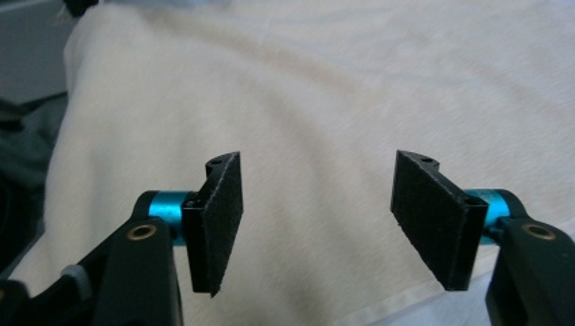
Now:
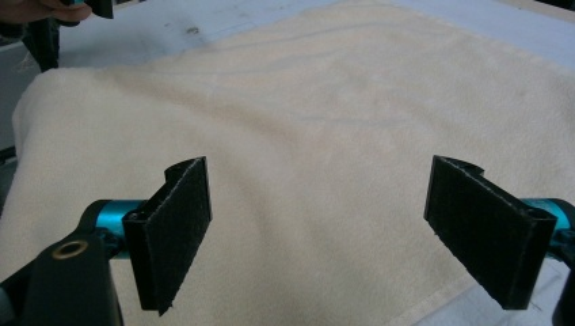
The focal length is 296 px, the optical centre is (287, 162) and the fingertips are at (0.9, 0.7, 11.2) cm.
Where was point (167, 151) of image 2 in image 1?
[217, 93]
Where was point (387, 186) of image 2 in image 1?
[448, 144]
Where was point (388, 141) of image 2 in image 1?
[451, 100]
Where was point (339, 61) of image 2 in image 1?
[399, 18]
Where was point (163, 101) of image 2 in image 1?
[213, 43]
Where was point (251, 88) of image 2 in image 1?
[304, 38]
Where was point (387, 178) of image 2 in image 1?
[449, 135]
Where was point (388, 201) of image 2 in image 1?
[450, 158]
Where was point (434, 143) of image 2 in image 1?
[502, 105]
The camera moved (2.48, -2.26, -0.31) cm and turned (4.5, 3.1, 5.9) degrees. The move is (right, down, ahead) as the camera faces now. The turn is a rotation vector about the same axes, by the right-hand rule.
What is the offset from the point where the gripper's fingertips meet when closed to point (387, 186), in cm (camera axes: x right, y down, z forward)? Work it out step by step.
Same point in image 1: (448, 144)
Lens distortion: small
Without the rotation = (448, 144) rotated by (-4.5, -3.1, -5.9) degrees = (426, 152)
Disparity in x = 426 − 387 = 39 px
Pixels from centre = 426 − 287 = 139 px
Depth = (focal length × move right − pixels from centre × move ahead) / disparity = (296 × 2.48 − 139 × (-0.31)) / 39 = (734.08 − (-43.09)) / 39 = 777.17 / 39 = 19.9 cm
Right of the camera = (x − centre x) × depth / focal length = (387 − 287) × 19.9 / 296 = 6.7 cm
Down from the camera = (y − centre y) × depth / focal length = (186 − 162) × 19.9 / 296 = 1.6 cm
Offset = (right, down, depth) − fingertips = (6.7, 1.6, 19.9) − (0.9, 0.7, 11.2) = (5.8, 0.9, 8.7) cm
Between the fingers? no
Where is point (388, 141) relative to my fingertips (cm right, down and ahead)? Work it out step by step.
Same point in image 1: (451, 100)
Lens distortion: small
Without the rotation = (451, 100) rotated by (-4.5, -3.1, -5.9) degrees = (423, 110)
Disparity in x = 423 − 388 = 35 px
Pixels from centre = 423 − 287 = 136 px
Depth = (focal length × move right − pixels from centre × move ahead) / disparity = (296 × 2.48 − 136 × (-0.31)) / 35 = (734.08 − (-42.16)) / 35 = 776.24 / 35 = 22.2 cm
Right of the camera = (x − centre x) × depth / focal length = (388 − 287) × 22.2 / 296 = 7.6 cm
Down from the camera = (y − centre y) × depth / focal length = (141 − 162) × 22.2 / 296 = -1.6 cm
Offset = (right, down, depth) − fingertips = (7.6, -1.6, 22.2) − (0.9, 0.7, 11.2) = (6.7, -2.3, 11.0) cm
Between the fingers? no
